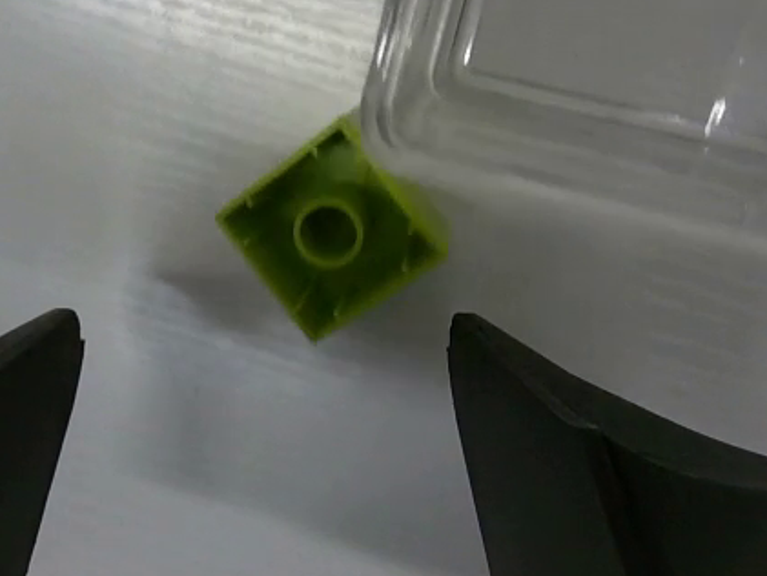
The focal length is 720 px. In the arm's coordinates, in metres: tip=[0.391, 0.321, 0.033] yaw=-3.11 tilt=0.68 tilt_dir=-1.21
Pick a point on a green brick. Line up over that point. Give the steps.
Green brick: pixel (336, 234)
Spot straight below the gripper: (281, 305)
Gap right in the picture: about 0.016 m
Gap up in the picture: about 0.022 m
Picture right, in the arm's axes = (cos(yaw), sin(yaw)) = (cos(-3.11), sin(-3.11)) = (-1.000, -0.032)
Picture up, in the arm's axes = (-sin(yaw), cos(yaw)) = (0.032, -1.000)
Move = gap right * picture right + gap up * picture up = 0.016 * (-1.000, -0.032) + 0.022 * (0.032, -1.000) = (-0.015, -0.023) m
Target = tip + move = (0.391, 0.321) + (-0.015, -0.023) = (0.376, 0.298) m
Distance to move = sqrt((-0.015)^2 + (-0.023)^2) = 0.027 m
Lined up already (within 0.02 m)? 0.027 >= 0.02, so no
